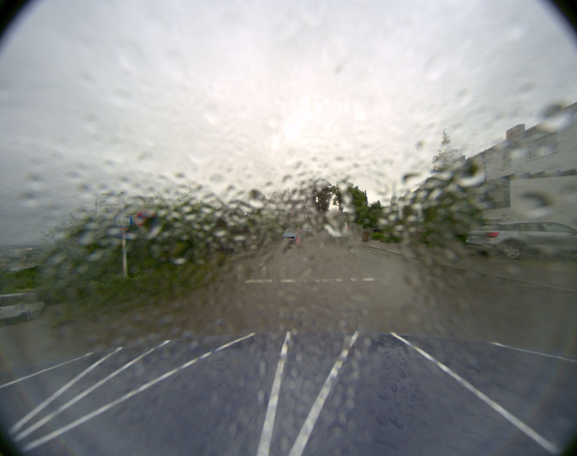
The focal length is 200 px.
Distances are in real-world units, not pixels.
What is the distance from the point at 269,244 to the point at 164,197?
70398mm

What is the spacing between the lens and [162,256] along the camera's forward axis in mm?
7552

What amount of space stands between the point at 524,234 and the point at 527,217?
6474 mm

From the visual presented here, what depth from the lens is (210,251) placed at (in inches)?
321

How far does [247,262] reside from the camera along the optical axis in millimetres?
9542

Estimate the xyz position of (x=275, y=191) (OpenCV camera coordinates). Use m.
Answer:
(-3.49, -9.82, 51.33)

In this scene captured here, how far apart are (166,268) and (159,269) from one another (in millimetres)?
230

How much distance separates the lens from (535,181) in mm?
11667

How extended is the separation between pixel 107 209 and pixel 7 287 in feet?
77.3

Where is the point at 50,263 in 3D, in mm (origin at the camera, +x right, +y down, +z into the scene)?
(-6136, 857, 5198)

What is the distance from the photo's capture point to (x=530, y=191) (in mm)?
11712

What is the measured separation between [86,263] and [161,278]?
5.81 feet

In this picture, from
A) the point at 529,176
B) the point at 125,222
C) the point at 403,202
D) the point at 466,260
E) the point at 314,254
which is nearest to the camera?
the point at 125,222

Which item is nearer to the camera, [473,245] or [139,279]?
[139,279]

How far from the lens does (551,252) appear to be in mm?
7337

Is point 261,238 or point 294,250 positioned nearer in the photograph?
point 294,250

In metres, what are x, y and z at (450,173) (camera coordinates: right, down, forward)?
(14.88, -5.25, 18.78)

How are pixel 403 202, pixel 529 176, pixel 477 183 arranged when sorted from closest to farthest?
pixel 529 176 < pixel 477 183 < pixel 403 202

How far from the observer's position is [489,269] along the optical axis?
6.84 metres

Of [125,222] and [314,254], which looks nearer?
[125,222]

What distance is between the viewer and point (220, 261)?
8264mm

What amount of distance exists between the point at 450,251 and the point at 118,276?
14.3 m

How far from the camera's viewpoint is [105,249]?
546 cm
